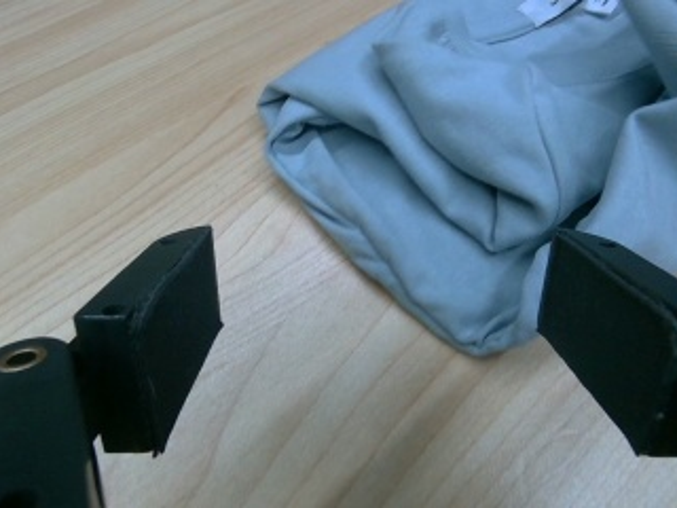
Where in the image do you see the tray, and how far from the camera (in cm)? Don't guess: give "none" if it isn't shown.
none
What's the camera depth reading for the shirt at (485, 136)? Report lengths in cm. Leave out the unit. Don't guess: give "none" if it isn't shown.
13.9
